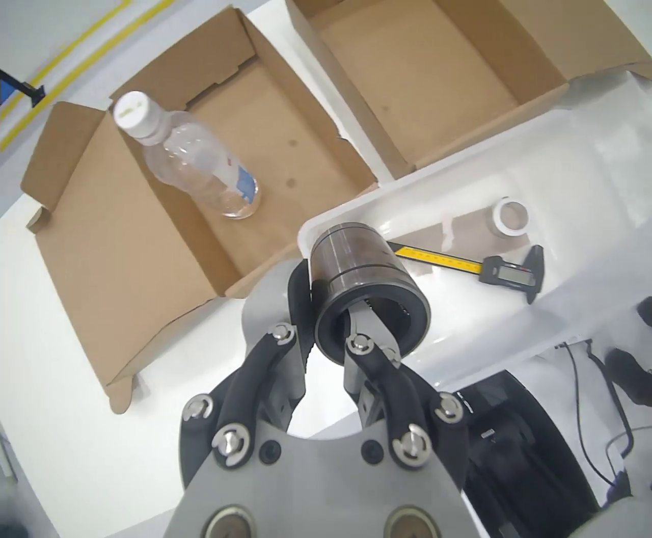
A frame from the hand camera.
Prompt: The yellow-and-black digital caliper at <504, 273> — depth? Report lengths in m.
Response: About 0.285 metres.

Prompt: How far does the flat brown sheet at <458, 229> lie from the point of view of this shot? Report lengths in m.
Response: About 0.309 metres.

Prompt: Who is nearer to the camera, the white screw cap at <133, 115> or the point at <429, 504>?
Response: The point at <429, 504>.

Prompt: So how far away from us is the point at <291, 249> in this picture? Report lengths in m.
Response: About 0.265 metres.

